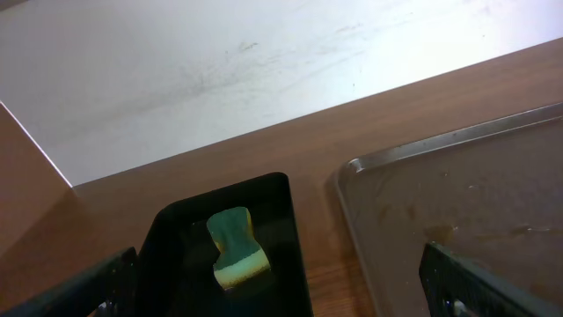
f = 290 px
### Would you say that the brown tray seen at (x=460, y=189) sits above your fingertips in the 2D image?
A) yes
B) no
A)

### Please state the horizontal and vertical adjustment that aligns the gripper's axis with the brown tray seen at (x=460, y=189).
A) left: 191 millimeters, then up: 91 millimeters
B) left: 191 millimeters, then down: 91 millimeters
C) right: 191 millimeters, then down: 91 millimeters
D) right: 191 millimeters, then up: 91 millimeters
C)

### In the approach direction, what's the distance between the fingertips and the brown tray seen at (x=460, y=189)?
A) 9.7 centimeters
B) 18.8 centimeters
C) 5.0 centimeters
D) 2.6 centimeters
B)

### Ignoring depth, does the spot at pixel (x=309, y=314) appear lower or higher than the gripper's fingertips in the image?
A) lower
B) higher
A)

